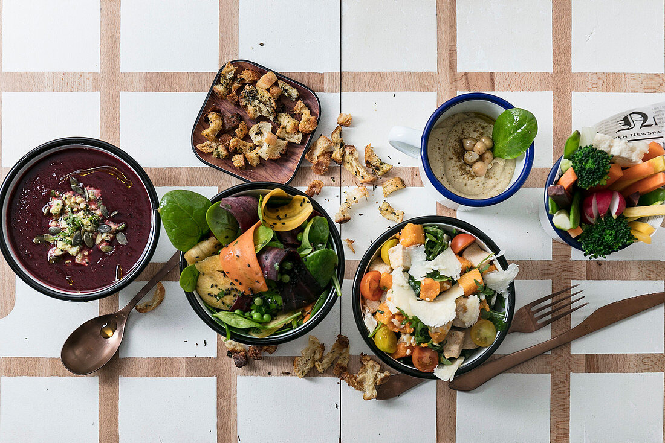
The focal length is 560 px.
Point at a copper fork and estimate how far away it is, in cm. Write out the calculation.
Location: (540, 312)
Endpoints: (508, 329), (583, 296)
Span in pixels = √((583 - 508)² + (329 - 296)²) = 82 px
Real span ≈ 7.4 cm
Depth = focal length × real span / span in pixels = 560 × 7.4 / 82 = 50.5 cm
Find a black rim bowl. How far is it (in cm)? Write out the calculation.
Location: (316, 317)
Endpoints: (251, 344), (296, 189)
Span in pixels = √((296 - 251)² + (344 - 189)²) = 161 px
Real span ≈ 12.6 cm
Depth = focal length × real span / span in pixels = 560 × 12.6 / 161 = 43.8 cm
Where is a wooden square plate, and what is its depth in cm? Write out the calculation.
Location: (266, 166)
Endpoints: (194, 122), (311, 140)
Span in pixels = √((311 - 194)² + (140 - 122)²) = 118 px
Real span ≈ 10.6 cm
Depth = focal length × real span / span in pixels = 560 × 10.6 / 118 = 50.3 cm
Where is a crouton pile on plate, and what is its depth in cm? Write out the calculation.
Location: (256, 108)
Endpoints: (196, 145), (304, 103)
Span in pixels = √((304 - 196)² + (145 - 103)²) = 116 px
Real span ≈ 10.3 cm
Depth = focal length × real span / span in pixels = 560 × 10.3 / 116 = 49.7 cm
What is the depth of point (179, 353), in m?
0.505
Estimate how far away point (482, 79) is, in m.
0.511
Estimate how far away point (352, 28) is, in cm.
51.0
